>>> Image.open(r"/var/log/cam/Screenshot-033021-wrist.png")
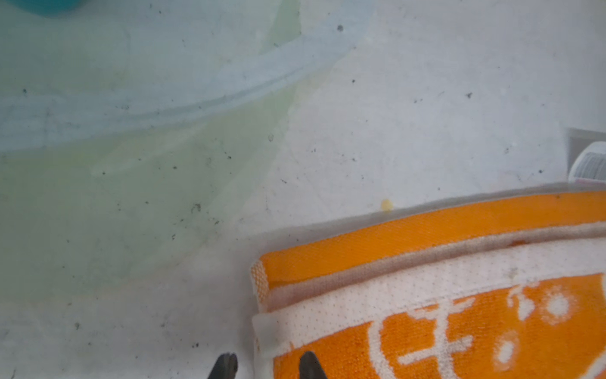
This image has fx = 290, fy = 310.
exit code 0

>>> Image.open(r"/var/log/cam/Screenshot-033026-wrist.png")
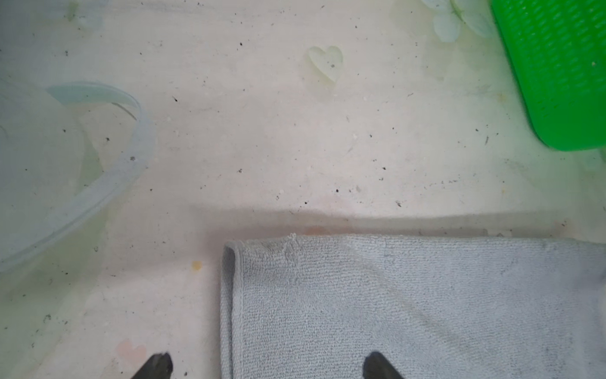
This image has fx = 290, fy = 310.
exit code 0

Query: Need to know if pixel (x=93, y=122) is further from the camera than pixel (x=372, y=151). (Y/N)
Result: N
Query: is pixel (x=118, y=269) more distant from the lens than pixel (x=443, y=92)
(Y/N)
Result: N
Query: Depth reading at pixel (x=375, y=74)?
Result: 28.4 centimetres
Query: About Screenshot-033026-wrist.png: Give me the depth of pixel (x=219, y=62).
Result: 22.5 centimetres
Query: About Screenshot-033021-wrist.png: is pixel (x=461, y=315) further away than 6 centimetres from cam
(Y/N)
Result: Y
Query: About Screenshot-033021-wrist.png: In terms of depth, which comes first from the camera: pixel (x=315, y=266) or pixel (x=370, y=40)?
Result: pixel (x=315, y=266)
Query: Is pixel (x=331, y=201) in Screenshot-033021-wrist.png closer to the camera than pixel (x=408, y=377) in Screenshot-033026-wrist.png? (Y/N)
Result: Y
